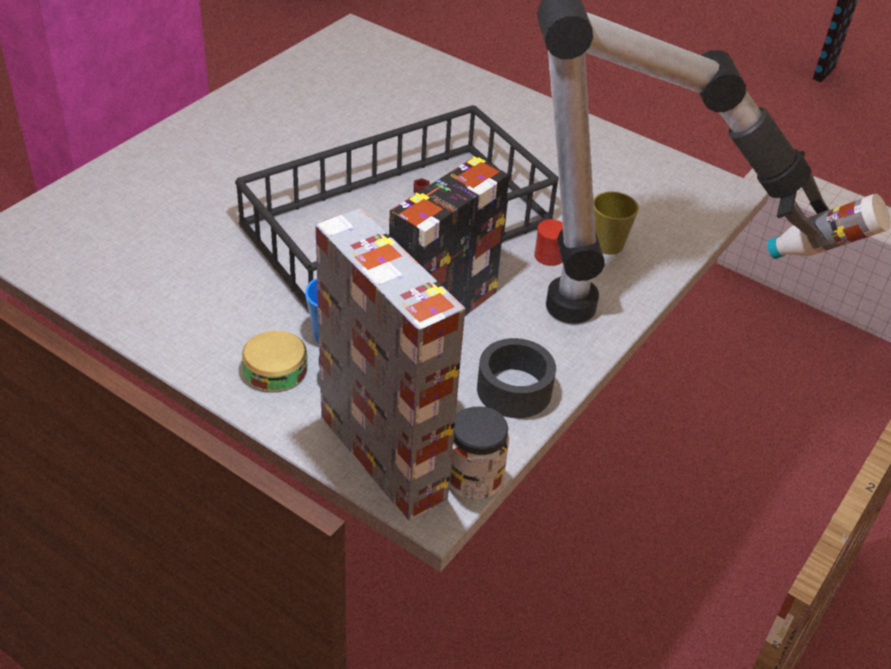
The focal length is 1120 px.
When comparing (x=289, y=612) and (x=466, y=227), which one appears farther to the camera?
(x=466, y=227)

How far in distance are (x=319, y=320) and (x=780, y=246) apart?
68.9cm

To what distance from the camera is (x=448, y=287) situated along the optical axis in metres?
1.507

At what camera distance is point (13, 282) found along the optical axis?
1.587 m

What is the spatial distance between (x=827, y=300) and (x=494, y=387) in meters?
1.517

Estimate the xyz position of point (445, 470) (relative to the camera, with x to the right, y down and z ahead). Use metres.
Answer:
(-0.001, 0.158, 1.306)

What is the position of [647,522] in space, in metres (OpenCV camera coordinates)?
(0.400, 0.371, 2.221)

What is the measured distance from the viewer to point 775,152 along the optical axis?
1465 millimetres

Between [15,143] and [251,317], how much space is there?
70.06 inches

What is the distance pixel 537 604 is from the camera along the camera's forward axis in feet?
6.790

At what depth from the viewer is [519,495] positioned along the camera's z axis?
225.2 cm

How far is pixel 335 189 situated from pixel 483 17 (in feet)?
6.863

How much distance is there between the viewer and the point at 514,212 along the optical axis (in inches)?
69.68

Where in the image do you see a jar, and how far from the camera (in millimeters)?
(478, 452), 1292 millimeters

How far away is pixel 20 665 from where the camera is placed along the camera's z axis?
6.315 ft

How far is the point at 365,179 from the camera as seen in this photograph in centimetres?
178.7

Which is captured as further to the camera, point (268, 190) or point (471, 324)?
point (268, 190)

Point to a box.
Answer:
(387, 360)

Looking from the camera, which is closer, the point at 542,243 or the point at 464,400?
the point at 464,400
